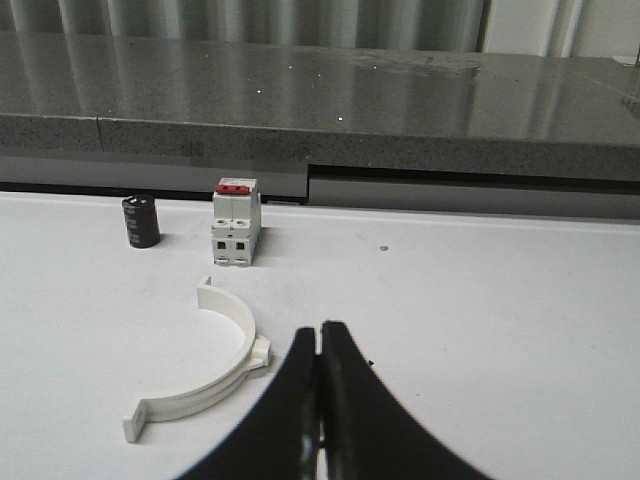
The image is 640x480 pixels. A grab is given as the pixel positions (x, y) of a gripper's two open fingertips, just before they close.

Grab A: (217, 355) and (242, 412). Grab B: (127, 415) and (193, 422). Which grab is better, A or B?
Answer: A

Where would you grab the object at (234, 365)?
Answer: [[228, 354], [285, 360]]

